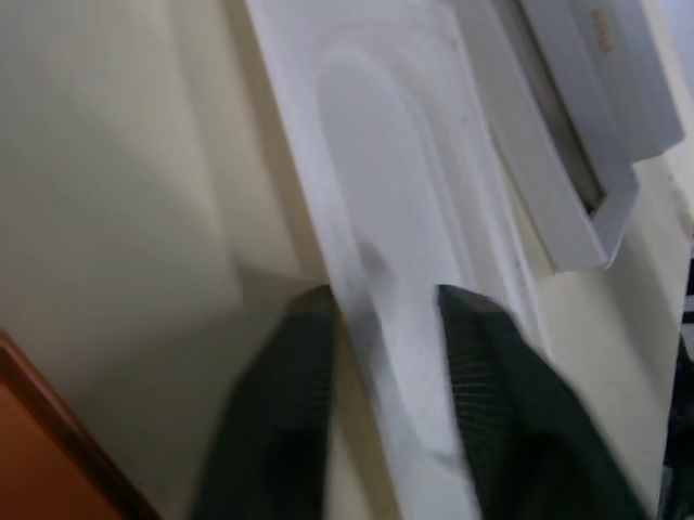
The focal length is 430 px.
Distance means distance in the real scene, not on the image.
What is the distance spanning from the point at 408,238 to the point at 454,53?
88mm

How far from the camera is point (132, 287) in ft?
0.26

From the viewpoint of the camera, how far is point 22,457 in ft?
0.20

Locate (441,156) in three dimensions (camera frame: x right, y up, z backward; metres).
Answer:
(0.036, 0.040, -0.161)

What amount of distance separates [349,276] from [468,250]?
7.4 cm

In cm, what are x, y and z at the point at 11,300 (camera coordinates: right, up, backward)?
(-5.3, -0.6, -6.6)

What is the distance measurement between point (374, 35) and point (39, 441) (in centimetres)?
14.3

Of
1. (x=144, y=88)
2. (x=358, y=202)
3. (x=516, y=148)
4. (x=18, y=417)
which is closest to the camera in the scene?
(x=18, y=417)

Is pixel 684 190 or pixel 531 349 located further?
pixel 684 190

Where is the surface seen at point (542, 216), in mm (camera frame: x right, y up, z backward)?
(91, 21, -197)

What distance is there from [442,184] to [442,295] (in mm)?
74

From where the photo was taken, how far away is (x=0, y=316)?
65 mm

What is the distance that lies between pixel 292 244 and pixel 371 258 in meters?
0.03

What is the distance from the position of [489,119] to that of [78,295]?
169mm

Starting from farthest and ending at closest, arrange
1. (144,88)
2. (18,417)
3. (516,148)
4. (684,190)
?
(684,190) → (516,148) → (144,88) → (18,417)

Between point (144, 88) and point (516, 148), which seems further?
point (516, 148)

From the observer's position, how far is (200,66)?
0.324 ft

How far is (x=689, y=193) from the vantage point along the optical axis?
489 millimetres

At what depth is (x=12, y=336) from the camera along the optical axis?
0.213 feet

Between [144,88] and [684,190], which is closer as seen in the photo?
[144,88]

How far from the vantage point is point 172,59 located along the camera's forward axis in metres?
0.10

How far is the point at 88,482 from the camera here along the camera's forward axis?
0.213ft

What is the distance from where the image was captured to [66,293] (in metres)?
0.07
